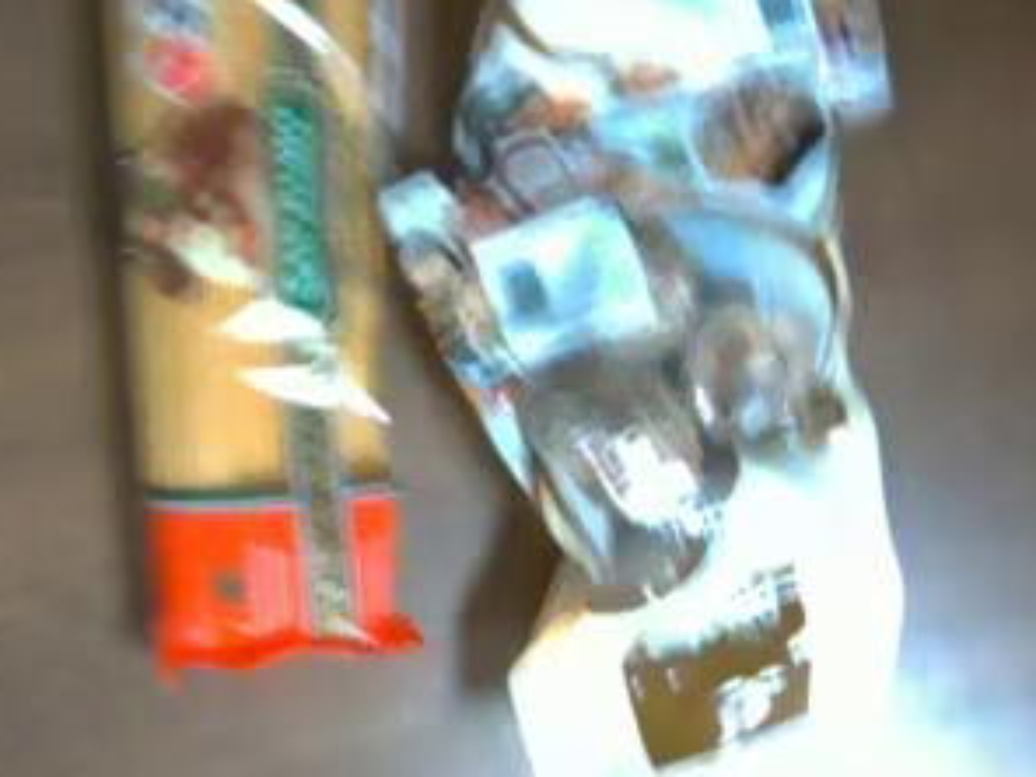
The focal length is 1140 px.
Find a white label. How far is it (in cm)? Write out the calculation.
Pixel: (558, 264)
Opposite edges: (496, 310), (640, 256)
Span in the image = sqrt((640 - 496)^2 + (310 - 256)^2) = 154 px
Physical span: about 4.9 cm
Distance from the camera = focal length * physical span / span in the image = 1140 * 4.9 / 154 = 36.3 cm
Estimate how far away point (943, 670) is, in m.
0.437
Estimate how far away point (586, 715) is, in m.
0.395
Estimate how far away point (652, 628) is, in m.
0.395
